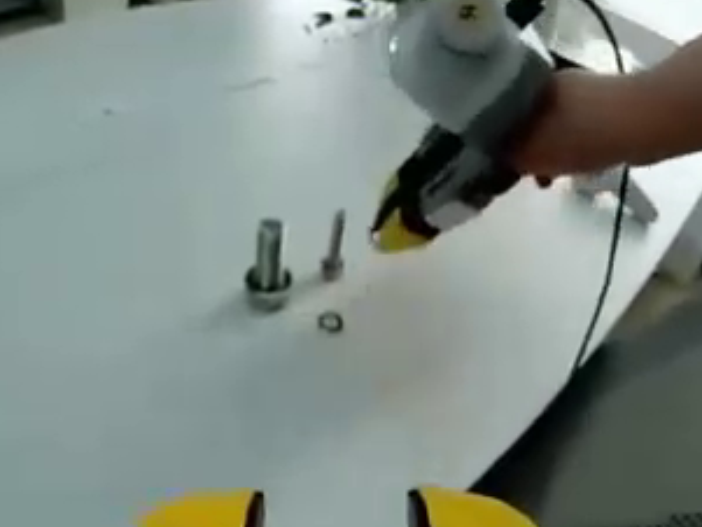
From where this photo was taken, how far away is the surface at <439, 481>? It's about 28.5 cm away.
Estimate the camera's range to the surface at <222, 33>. Somewhere near 91.4 cm.
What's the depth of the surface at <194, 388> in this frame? Around 30.9 cm.
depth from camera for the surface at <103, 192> It's 45.4 cm away.
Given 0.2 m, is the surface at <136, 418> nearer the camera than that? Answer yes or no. no
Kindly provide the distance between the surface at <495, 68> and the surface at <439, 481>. 23.9 cm
